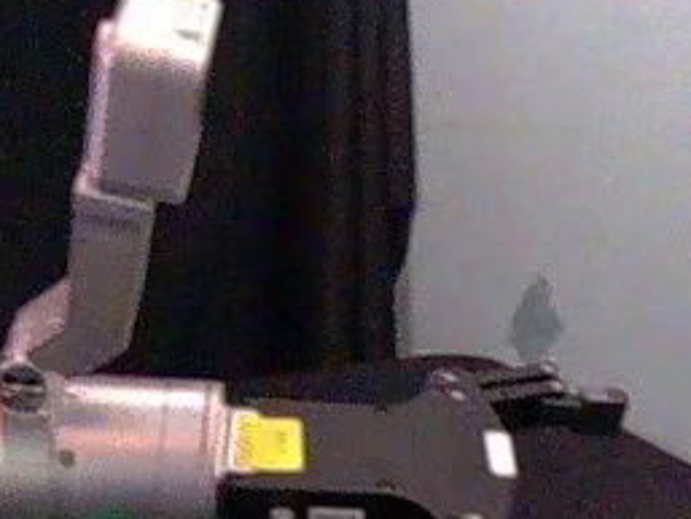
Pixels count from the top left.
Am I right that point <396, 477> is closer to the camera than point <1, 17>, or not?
Yes
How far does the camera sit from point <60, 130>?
91.7 cm
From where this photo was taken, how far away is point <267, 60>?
97.7 cm
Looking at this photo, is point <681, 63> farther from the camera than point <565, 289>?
No
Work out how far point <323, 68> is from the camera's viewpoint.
96.5 cm
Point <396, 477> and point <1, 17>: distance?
66.7 cm
